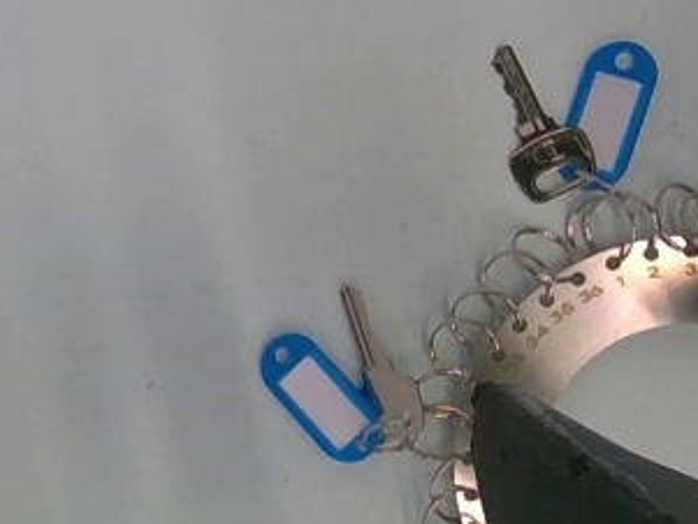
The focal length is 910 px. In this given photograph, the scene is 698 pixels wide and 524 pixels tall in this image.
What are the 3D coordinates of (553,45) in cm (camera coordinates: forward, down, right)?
(31.0, -7.0, 6.5)

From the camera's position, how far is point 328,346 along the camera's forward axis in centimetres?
30.4

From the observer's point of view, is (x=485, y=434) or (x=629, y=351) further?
(x=629, y=351)

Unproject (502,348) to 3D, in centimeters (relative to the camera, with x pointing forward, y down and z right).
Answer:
(29.7, 2.8, 4.8)

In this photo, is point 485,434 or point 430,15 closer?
point 485,434

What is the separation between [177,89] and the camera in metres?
0.315

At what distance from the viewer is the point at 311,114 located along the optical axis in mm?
312

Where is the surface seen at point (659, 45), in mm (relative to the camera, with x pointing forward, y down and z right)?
(309, -69, 97)

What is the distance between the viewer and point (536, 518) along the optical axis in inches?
4.95

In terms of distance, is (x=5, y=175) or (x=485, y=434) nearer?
(x=485, y=434)

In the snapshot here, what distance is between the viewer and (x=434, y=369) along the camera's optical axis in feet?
0.987

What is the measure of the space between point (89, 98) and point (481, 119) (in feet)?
0.445

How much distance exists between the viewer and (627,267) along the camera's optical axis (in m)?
0.299

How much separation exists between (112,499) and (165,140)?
0.415 ft

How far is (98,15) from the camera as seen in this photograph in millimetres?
320

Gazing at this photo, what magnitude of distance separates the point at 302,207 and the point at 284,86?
0.139 ft

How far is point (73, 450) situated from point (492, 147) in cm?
17.5

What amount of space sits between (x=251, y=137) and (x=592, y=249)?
0.117 meters

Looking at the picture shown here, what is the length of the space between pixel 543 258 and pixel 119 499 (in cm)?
16.3

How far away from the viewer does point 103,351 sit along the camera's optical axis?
307mm

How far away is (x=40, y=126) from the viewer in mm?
317
